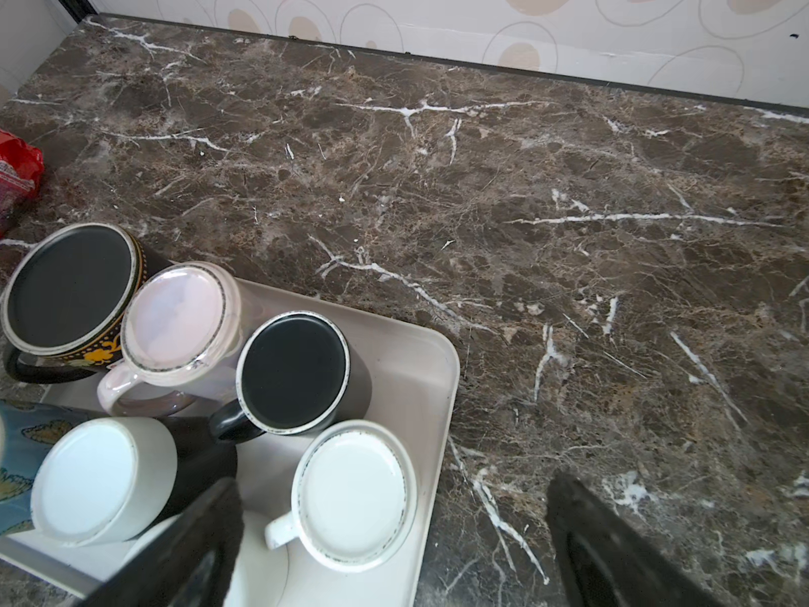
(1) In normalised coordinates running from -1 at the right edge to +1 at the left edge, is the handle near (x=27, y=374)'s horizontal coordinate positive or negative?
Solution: Positive.
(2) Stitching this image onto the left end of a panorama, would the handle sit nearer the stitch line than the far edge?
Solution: No.
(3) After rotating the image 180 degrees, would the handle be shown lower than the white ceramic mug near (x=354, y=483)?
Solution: Yes.
